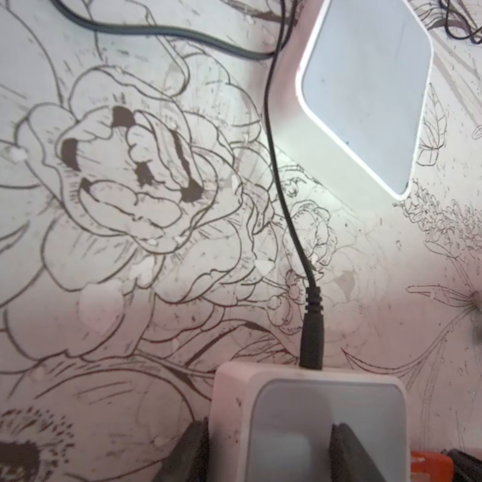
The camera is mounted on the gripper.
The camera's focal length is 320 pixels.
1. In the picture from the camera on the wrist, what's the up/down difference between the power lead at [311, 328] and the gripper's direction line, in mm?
Up: 16 mm.
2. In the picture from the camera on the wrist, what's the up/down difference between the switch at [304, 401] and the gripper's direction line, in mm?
Up: 14 mm.
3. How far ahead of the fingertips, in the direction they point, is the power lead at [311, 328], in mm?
About 31 mm.
